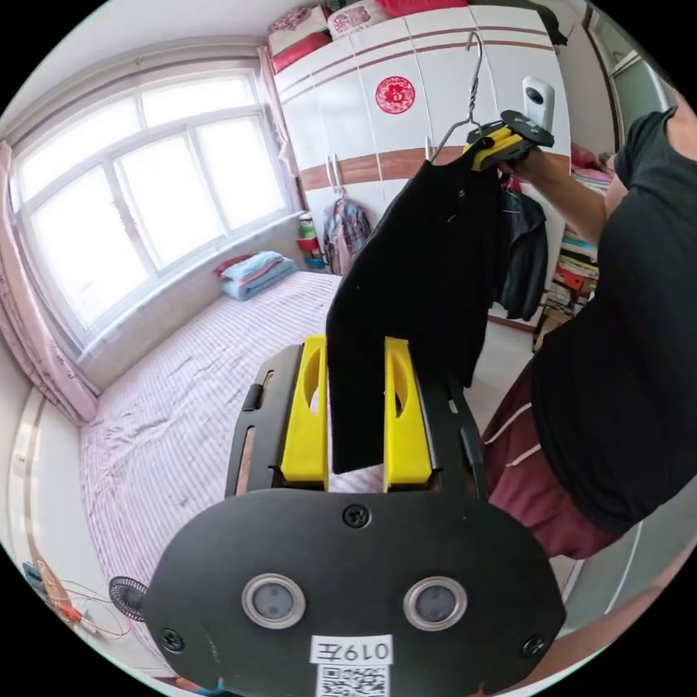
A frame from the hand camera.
- Say the depth of point 200,197.
- The depth is 2.15 meters.
- How far do you reckon point 225,155 is from point 232,417?
- It comes to 3.15 meters.
- Determine whether point 204,243 is located at a distance greater than 1 meter from the camera. Return a boolean.
- true
- If you stretched a string from point 224,317 straight to point 204,243, how long would it be?
- They're about 1.25 meters apart.
- Point 172,372 and point 224,317: which one is nearer to the camera?
- Looks like point 172,372.
- What's the z-distance of point 198,301 from the camera?
- About 2.32 meters from the camera.
- What is the direct line distance between point 198,301 and point 172,372?
- Just about 1.06 meters.
